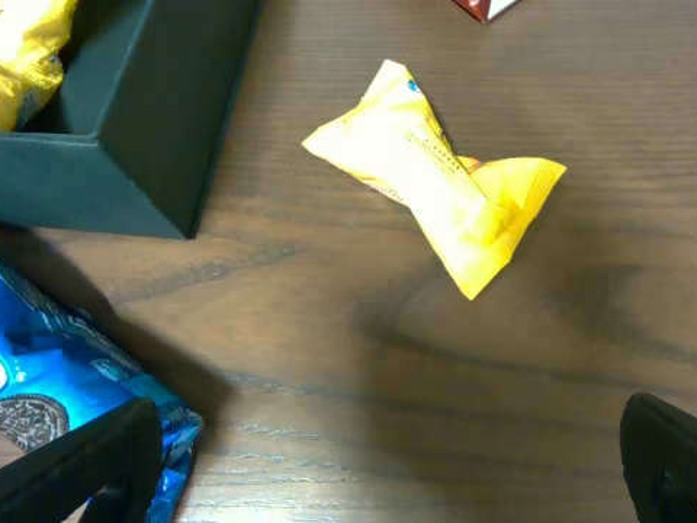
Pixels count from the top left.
Q1. If a laser pointer held at the yellow wrapper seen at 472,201 put its dot on the blue Oreo packet seen at 18,358, in which direction across the image was it shining, right or left?
A1. left

Q2. If the blue Oreo packet seen at 18,358 were removed, would the number of items to the right of the gripper, from the camera's view, go down?
A2. no

Q3. Of the two sideways gaps around the yellow wrapper, is the gap to the left border the smaller one?
A3. no

